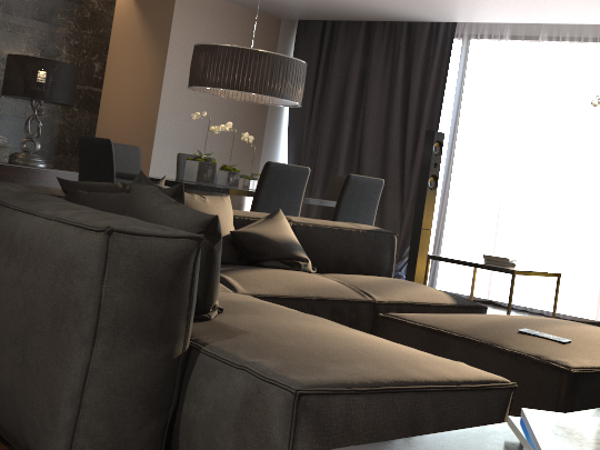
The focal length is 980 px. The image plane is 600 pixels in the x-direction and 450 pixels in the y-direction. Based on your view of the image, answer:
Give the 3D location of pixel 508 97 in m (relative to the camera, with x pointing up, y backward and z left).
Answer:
(1.17, -8.78, -1.90)

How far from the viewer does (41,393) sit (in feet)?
8.79

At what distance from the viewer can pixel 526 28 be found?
8699 mm

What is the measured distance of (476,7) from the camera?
310 inches

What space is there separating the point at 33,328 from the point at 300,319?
794mm

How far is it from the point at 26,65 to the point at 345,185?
3.62 meters

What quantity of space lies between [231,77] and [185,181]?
77 centimetres

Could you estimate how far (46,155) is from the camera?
31.7ft

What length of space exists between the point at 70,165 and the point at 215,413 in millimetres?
7582

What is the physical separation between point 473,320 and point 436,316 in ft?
0.58

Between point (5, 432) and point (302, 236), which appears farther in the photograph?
point (302, 236)

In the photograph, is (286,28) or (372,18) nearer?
(372,18)

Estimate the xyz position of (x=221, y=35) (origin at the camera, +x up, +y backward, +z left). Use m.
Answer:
(1.83, -9.62, 0.74)

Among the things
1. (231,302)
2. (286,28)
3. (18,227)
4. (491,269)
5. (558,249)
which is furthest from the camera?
(286,28)

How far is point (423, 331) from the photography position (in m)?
3.70

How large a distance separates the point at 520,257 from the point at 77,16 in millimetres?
4733

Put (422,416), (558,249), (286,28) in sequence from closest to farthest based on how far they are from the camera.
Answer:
(422,416) < (558,249) < (286,28)

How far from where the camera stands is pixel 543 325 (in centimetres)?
368

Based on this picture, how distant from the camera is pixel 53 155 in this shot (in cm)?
970

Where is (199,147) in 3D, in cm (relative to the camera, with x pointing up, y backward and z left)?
(75, -962, 93)

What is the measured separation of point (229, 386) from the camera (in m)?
2.55

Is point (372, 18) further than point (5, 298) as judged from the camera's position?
Yes

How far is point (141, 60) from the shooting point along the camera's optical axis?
31.1 feet
